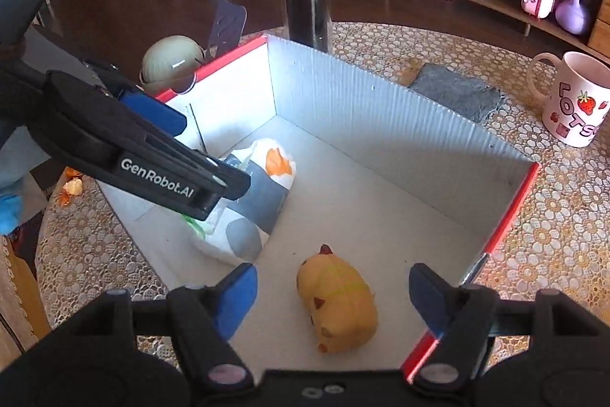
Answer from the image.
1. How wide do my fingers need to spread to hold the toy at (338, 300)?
0.044 meters.
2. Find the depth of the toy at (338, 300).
0.222 meters.
